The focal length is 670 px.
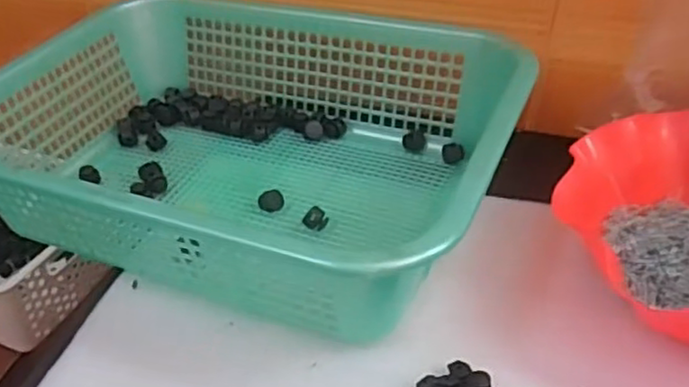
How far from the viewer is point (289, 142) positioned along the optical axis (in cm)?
60.0

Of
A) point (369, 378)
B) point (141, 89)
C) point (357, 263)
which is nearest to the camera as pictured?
point (357, 263)

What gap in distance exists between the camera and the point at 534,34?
584 millimetres

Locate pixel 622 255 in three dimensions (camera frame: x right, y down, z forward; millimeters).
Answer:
(183, 43, 460)

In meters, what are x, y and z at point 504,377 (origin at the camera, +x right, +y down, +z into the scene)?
(0.094, 0.111, 0.401)

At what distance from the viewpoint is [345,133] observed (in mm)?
608

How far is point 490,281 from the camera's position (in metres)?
0.47

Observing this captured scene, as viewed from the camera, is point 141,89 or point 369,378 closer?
point 369,378

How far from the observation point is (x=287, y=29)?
24.24 inches

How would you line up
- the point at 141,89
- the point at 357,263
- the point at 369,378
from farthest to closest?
the point at 141,89
the point at 369,378
the point at 357,263

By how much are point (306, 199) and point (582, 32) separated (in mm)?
256

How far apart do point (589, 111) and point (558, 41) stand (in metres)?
0.06

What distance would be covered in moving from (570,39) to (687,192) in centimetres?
15.2

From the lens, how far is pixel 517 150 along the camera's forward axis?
1.569 ft

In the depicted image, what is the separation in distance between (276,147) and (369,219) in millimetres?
126

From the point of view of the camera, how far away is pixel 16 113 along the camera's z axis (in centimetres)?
52.8

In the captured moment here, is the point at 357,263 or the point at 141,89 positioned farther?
the point at 141,89

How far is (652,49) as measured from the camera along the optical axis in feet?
1.69

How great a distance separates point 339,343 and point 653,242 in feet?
0.74

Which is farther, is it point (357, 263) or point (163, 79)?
point (163, 79)

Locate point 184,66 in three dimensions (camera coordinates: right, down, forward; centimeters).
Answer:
(-15.9, -12.3, 65.9)

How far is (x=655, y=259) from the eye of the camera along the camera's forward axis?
45.9cm

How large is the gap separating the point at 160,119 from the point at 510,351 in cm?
38.2
